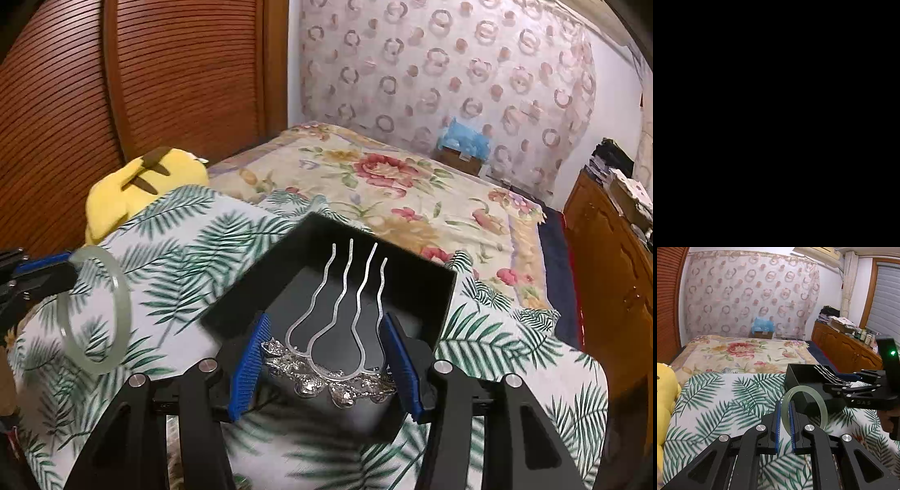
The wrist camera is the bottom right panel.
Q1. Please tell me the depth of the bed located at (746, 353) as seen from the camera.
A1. ~103.6 cm

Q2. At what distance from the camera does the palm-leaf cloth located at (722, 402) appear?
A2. ~23.6 cm

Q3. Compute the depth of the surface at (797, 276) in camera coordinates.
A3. ~159.0 cm

